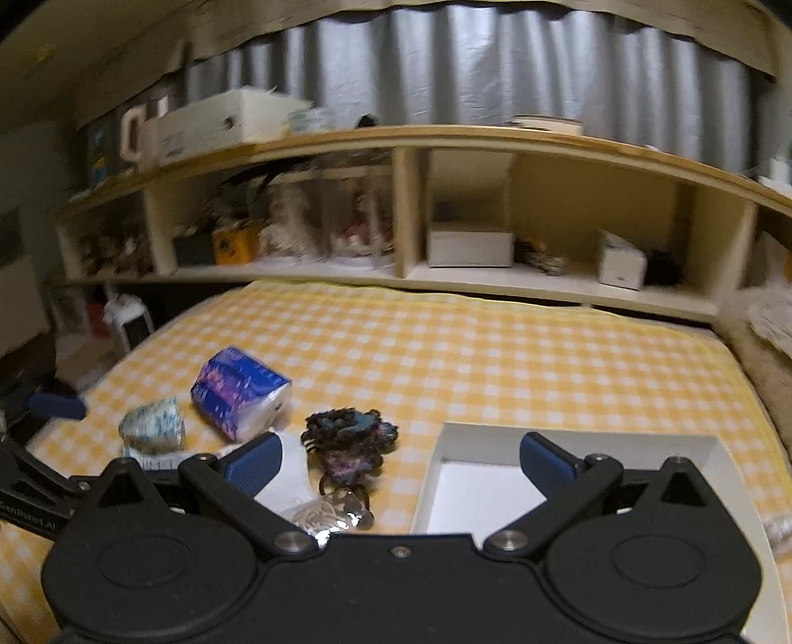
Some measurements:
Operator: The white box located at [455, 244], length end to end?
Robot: ~17.4cm.
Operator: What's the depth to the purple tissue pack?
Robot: ~37.1cm.
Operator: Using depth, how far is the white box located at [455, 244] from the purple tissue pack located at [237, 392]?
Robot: ~50.9cm.
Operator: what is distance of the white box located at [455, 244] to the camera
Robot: ~71.3cm.
